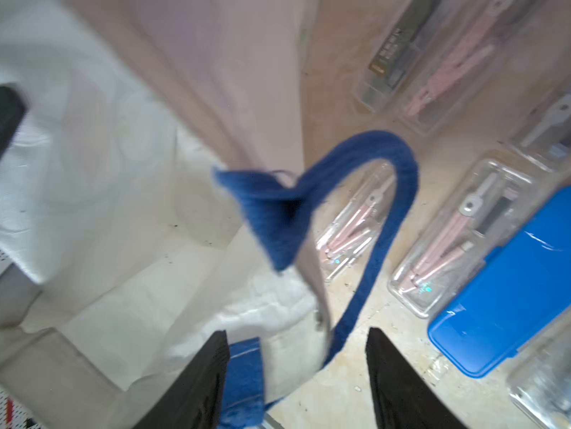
the blue case seen at (540, 267) → the surface at (310, 411) length (cm): 27.4
the blue case seen at (540, 267) distance from lens (cm): 17.5
depth at the surface at (495, 250) (cm): 19.7
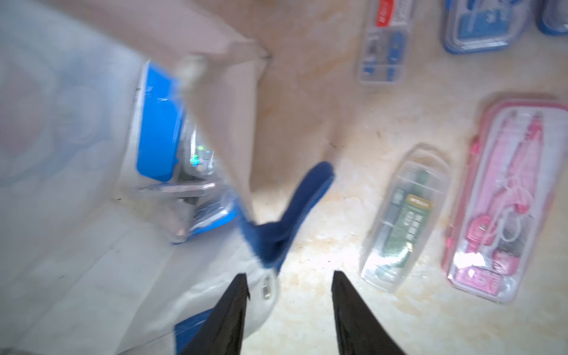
the surface at (460, 178) → the surface at (392, 62) length (cm): 12.2
the surface at (392, 62) distance from lens (cm): 20.0
depth at the surface at (314, 29) (cm): 23.1
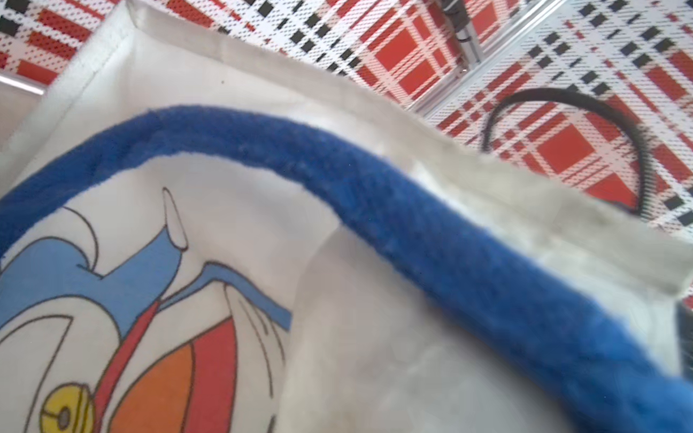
the surface at (627, 156) → the surface at (464, 122) length (cm): 30.3
the surface at (464, 122) distance from lens (cm): 91.1
depth at the surface at (582, 163) (cm): 79.3
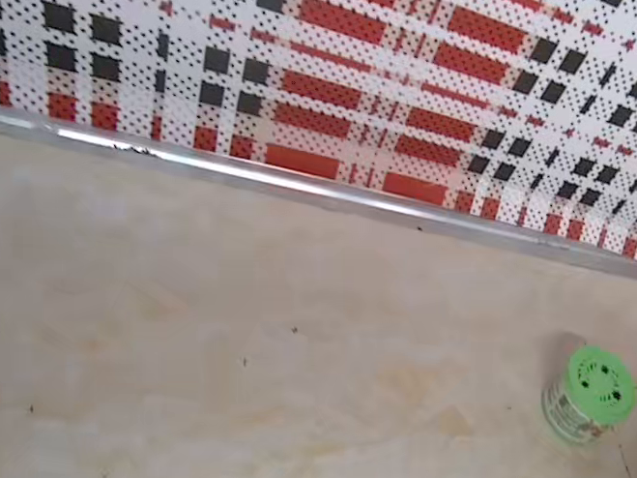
the green-lidded jar seen at (589, 398) → the surface at (183, 234) length (cm): 35.5
the surface at (301, 151) distance from lens (cm): 66.7
depth at the green-lidded jar seen at (589, 398) (cm): 49.7
